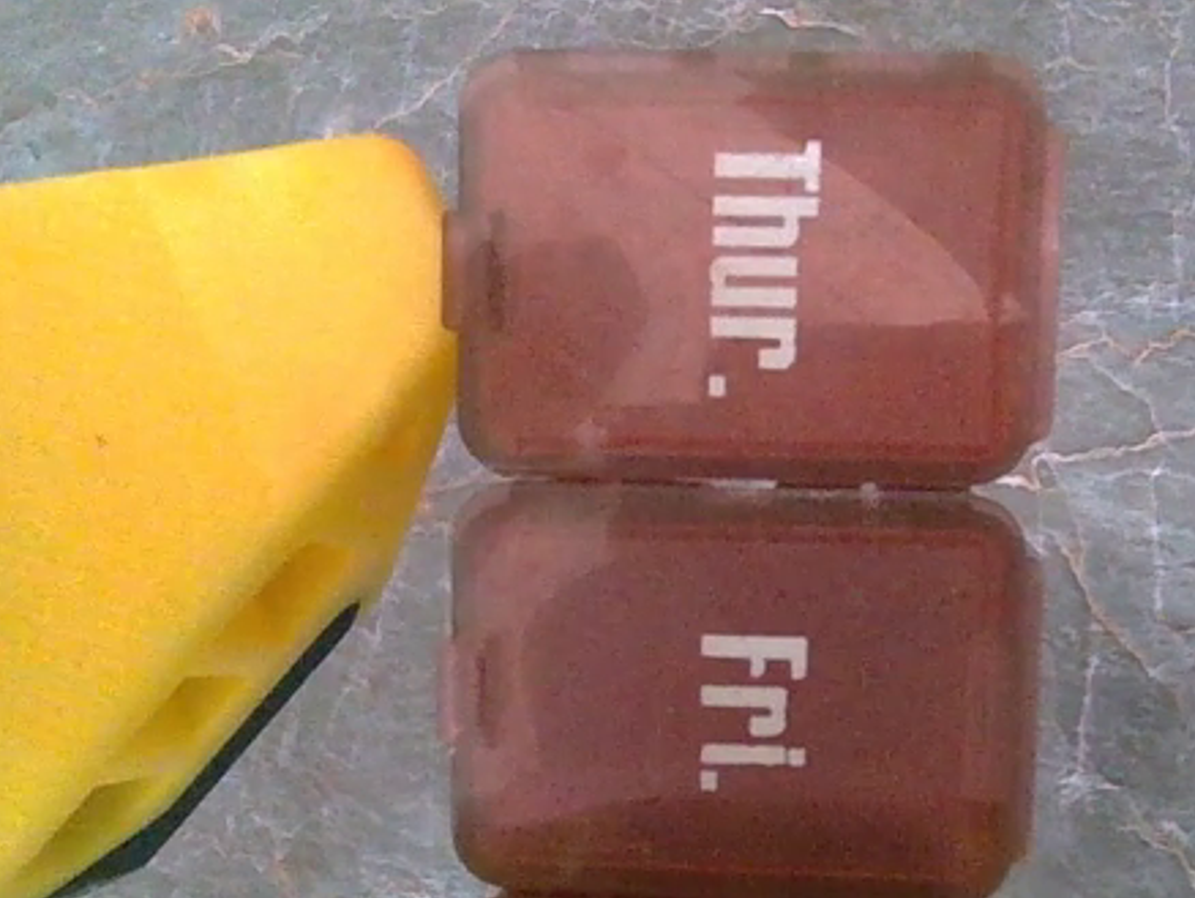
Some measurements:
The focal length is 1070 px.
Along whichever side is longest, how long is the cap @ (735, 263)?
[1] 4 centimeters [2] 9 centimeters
[1] 4 centimeters

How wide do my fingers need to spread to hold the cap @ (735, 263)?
3 centimeters.

